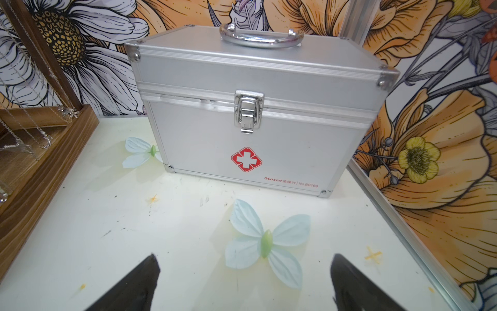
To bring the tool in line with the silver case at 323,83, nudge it right.
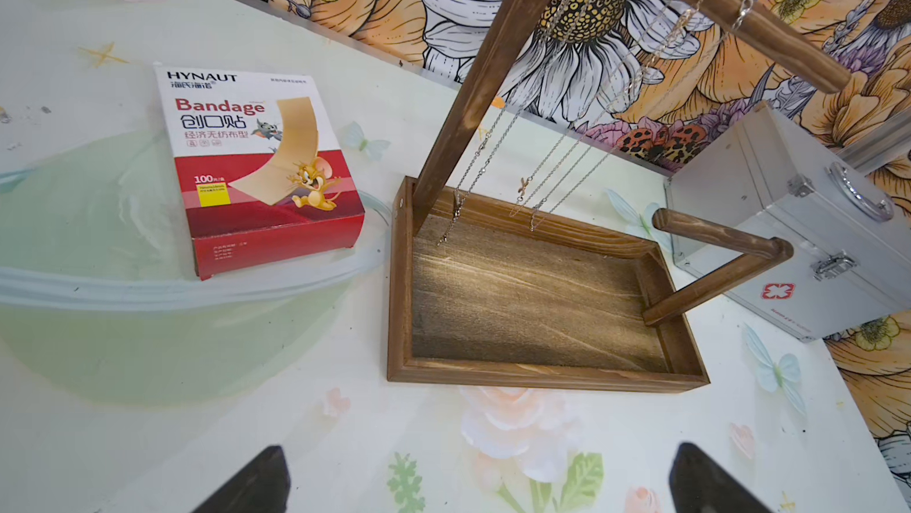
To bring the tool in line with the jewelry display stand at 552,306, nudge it right.
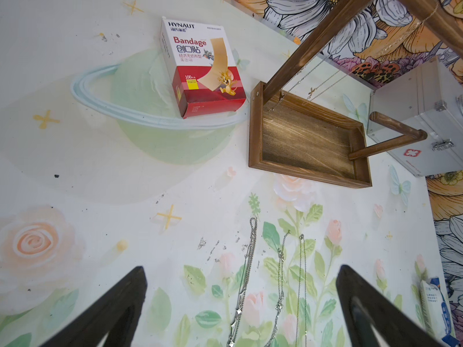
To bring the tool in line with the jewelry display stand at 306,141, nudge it right.
